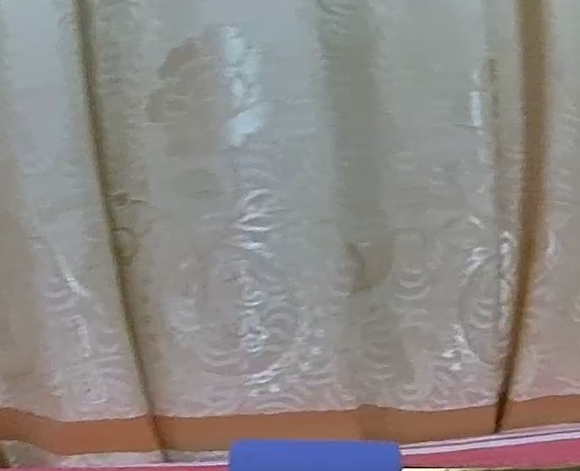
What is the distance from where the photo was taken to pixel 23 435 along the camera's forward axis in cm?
37.5

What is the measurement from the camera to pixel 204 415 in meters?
0.38

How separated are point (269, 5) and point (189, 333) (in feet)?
0.76

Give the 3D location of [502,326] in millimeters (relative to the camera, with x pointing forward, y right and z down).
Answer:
(378, 160, 63)

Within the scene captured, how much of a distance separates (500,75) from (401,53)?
71 millimetres

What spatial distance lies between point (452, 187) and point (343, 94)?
0.10 metres

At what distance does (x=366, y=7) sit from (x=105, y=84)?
0.619ft

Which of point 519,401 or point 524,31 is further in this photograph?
point 519,401

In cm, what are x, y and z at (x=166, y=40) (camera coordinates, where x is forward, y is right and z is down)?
(34.0, -8.1, -13.5)

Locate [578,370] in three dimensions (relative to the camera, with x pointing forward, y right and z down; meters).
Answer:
(0.390, 0.241, 0.101)

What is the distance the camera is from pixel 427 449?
1.230 feet

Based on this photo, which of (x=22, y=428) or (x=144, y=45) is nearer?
(x=144, y=45)

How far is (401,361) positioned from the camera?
0.39m

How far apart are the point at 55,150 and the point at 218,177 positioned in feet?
0.36

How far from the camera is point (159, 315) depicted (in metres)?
0.37

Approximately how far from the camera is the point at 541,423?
0.39m

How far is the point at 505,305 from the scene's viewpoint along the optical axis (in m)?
0.38

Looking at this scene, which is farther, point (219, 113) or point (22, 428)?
point (22, 428)

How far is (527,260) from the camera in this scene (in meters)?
0.37

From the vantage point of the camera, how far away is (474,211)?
0.36 metres

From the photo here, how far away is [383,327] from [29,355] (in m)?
0.27
